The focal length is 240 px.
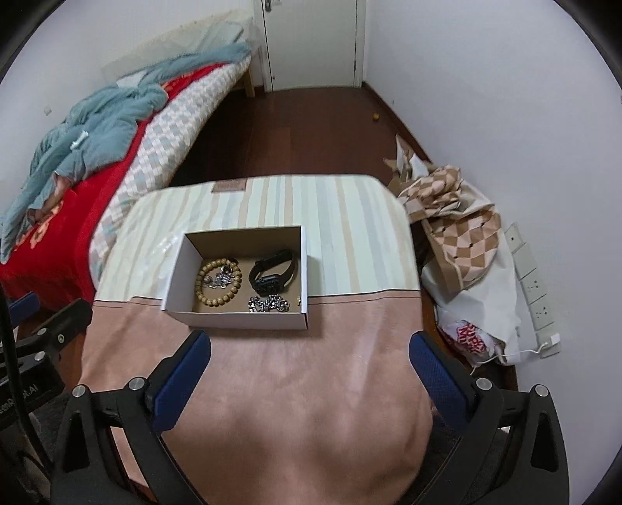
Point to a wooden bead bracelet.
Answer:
(218, 278)

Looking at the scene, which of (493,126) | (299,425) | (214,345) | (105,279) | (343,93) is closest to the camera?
(299,425)

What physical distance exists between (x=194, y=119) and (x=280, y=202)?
0.634 m

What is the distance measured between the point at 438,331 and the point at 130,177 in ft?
3.494

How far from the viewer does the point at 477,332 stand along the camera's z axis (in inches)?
20.89

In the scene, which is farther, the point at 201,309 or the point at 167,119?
the point at 167,119

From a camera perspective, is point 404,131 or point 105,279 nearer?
point 105,279

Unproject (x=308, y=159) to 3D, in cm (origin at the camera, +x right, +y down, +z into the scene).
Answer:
(-1.0, -57.4, 122.9)

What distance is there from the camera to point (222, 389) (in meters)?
0.272

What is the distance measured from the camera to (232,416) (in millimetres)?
253

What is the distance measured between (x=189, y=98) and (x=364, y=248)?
101.3 cm

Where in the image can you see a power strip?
(533,280)

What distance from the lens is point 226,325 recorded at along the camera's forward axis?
297 mm

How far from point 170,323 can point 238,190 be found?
0.933ft

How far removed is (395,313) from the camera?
0.319m

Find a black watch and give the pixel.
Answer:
(271, 272)

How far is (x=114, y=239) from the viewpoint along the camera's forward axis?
40.7 cm

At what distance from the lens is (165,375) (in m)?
0.070

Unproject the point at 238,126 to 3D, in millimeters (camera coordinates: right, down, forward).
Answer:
(-514, -998, 1480)

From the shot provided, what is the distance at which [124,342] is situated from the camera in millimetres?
295
